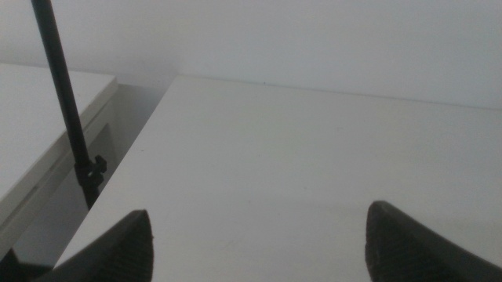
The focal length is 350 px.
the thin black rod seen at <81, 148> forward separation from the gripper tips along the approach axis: 34.0cm
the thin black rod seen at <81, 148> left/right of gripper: left
